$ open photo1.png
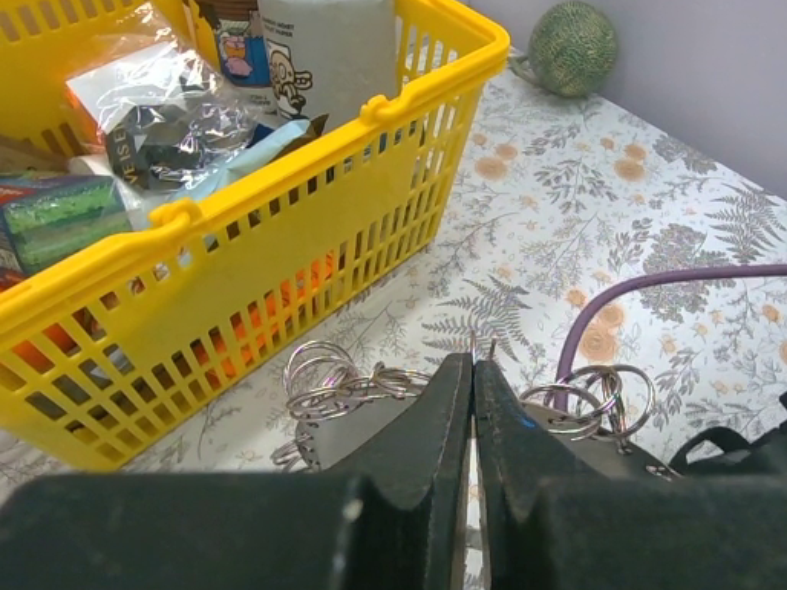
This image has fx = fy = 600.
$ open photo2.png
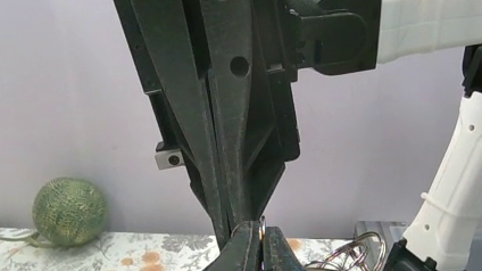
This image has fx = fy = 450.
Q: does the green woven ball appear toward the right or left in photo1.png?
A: right
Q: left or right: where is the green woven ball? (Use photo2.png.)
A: left
